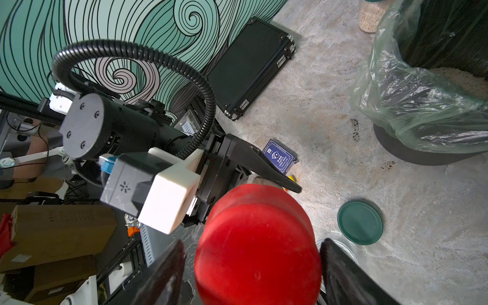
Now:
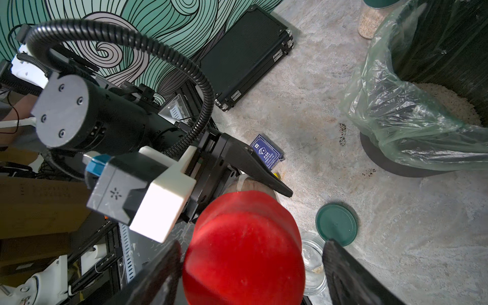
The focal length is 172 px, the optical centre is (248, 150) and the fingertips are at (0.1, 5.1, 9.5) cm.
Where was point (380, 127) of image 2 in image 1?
[395, 115]
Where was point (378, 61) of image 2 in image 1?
[385, 51]
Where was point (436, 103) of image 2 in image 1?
[451, 84]
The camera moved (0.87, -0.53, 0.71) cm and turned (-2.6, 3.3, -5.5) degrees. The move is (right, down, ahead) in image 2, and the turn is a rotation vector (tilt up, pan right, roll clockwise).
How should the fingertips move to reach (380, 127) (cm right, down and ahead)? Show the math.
In image 1: (395, 115)
Lens distortion: small
Without the rotation = (395, 115) rotated by (2.6, -3.3, 5.5) degrees = (383, 122)
Parallax in y = 122 - 127 = -5 px, too small to triangulate
Estimated depth ≈ 20.4 cm
Right of the camera = (x - centre x) × depth / focal length = (380 - 248) × 20.4 / 172 = 15.7 cm
Down from the camera = (y - centre y) × depth / focal length = (127 - 150) × 20.4 / 172 = -2.7 cm
From the fingertips = (right, down, depth) - fingertips = (15.7, -2.7, 20.4) - (0.1, 5.1, 9.5) = (15.6, -7.8, 10.9) cm
Between the fingers? no
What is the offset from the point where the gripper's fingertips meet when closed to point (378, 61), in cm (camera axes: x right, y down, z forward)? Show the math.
In image 1: (385, 51)
Lens distortion: small
Without the rotation = (385, 51) rotated by (2.6, -3.3, 5.5) degrees = (382, 58)
Parallax in x = 382 - 378 = 4 px, too small to triangulate
Estimated depth ≈ 19.2 cm
Right of the camera ≈ 14.6 cm
Down from the camera ≈ -9.4 cm
From the fingertips = (right, down, depth) - fingertips = (14.6, -9.4, 19.2) - (0.1, 5.1, 9.5) = (14.5, -14.5, 9.7) cm
Between the fingers? no
